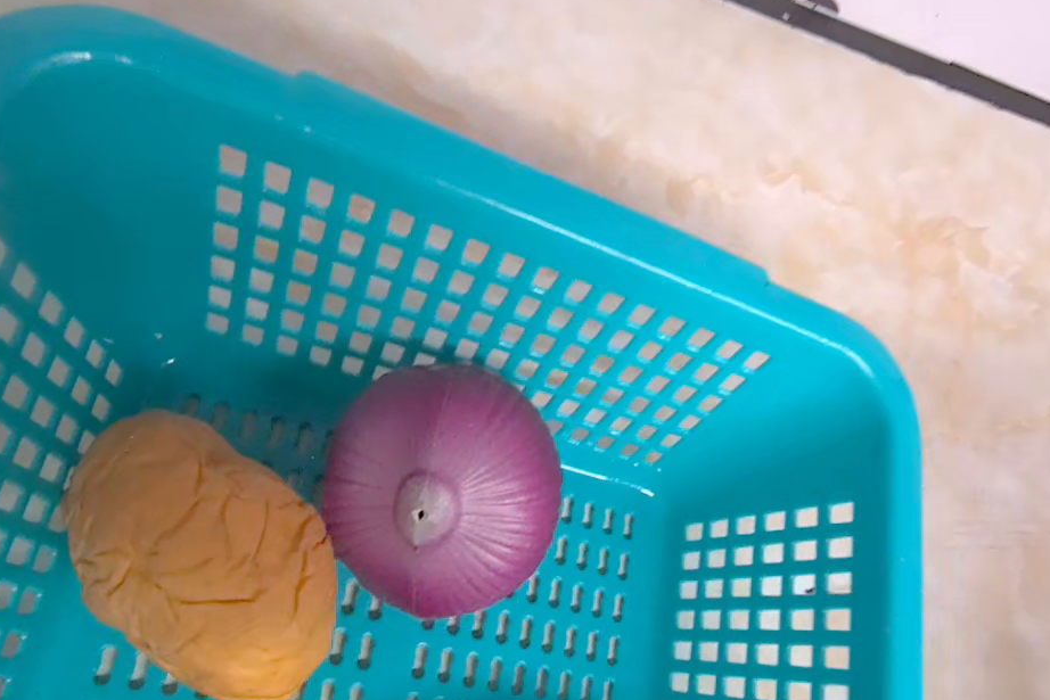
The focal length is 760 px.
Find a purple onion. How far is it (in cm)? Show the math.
Pixel: (441, 478)
Endpoints: (323, 492), (559, 492)
Apparent span = 559 − 323 = 236 px
Physical span ≈ 6.8 cm
Distance = focal length × physical span / apparent span = 760 × 6.8 / 236 = 21.9 cm
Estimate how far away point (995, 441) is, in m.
0.418
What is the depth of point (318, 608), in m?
0.204
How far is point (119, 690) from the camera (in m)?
0.223
